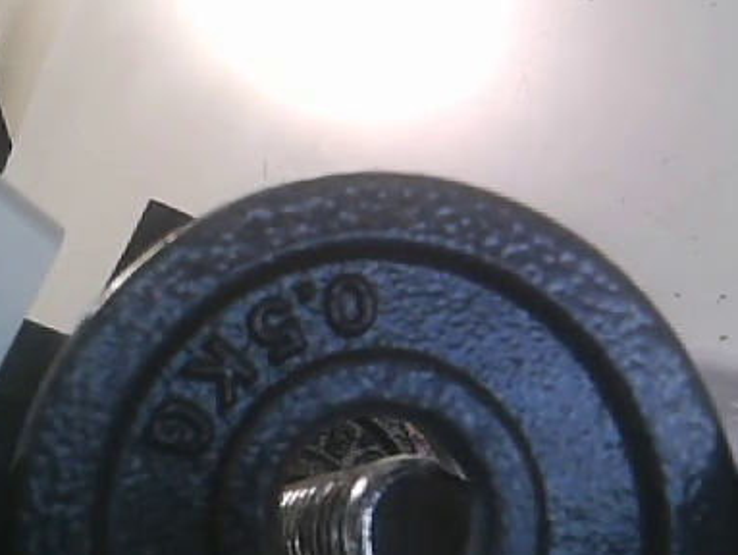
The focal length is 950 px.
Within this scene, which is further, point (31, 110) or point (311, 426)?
point (31, 110)

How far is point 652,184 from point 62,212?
1.919 feet

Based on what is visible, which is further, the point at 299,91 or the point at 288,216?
the point at 299,91

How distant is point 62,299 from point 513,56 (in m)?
0.468

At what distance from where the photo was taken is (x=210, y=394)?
0.330 feet

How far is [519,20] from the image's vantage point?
0.348 meters

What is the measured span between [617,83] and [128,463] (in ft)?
0.791

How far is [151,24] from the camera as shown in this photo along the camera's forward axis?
2.277 ft

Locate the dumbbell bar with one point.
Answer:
[357,528]

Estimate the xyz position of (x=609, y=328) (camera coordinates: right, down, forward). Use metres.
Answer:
(0.026, 0.006, 0.104)

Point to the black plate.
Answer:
[376,480]

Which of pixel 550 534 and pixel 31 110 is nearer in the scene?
pixel 550 534

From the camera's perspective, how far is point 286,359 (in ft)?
0.332

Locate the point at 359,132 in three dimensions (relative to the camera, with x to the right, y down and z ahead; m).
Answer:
(-0.004, -0.064, 0.420)

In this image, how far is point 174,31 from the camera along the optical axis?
2.133 feet

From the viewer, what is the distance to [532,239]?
0.339ft

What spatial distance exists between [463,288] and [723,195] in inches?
7.10

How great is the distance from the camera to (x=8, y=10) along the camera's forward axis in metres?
1.161

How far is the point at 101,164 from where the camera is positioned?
0.709 meters
